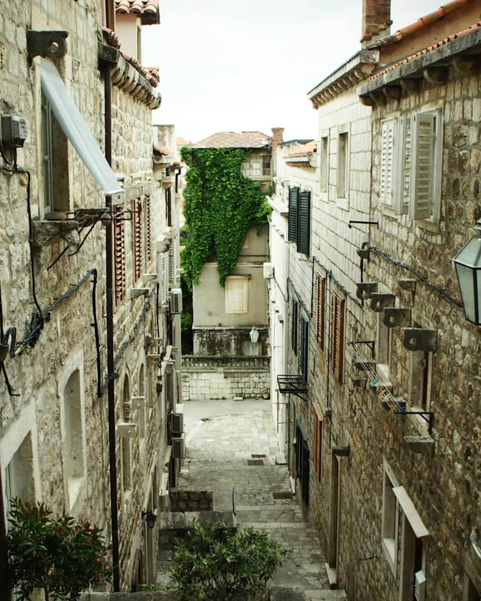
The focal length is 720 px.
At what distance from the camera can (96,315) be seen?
27.3 ft

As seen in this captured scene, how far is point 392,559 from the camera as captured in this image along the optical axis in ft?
29.6

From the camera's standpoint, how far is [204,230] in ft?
113

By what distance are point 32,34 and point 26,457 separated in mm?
3361

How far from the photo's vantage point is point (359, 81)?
37.6 feet

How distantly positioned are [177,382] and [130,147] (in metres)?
14.9

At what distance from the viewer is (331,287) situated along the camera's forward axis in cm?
1426

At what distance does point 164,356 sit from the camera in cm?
1934

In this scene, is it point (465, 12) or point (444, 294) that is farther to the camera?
point (465, 12)

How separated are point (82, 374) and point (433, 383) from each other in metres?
3.69

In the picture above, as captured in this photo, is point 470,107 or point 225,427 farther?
point 225,427

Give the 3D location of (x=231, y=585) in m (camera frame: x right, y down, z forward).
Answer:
(-0.08, 2.50, 6.27)

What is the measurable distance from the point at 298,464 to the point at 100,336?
11.8 meters

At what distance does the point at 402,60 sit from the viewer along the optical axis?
10427mm

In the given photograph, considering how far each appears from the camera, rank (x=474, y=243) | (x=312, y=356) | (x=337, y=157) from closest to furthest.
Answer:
(x=474, y=243) → (x=337, y=157) → (x=312, y=356)

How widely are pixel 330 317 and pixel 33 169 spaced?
30.3 ft

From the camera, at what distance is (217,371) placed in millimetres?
32966

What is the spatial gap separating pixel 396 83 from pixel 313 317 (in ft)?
28.8

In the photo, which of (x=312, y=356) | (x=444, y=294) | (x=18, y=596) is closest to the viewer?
(x=18, y=596)

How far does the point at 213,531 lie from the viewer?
262 inches

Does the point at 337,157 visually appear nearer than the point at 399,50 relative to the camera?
No

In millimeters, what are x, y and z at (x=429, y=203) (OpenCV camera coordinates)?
(1907, -975, 7247)

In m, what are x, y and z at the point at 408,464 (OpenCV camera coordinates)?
(1.96, 1.92, 8.40)
